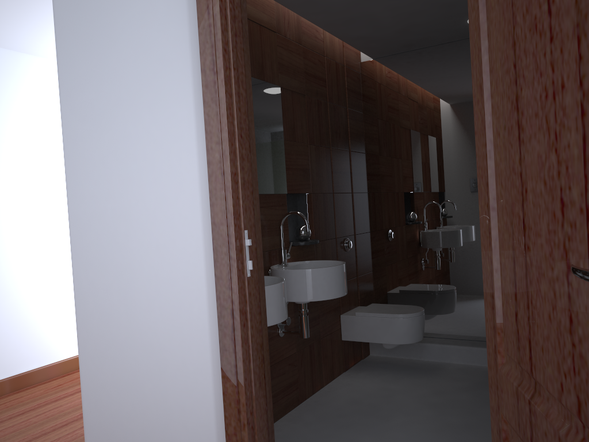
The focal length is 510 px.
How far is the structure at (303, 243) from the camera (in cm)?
317.9
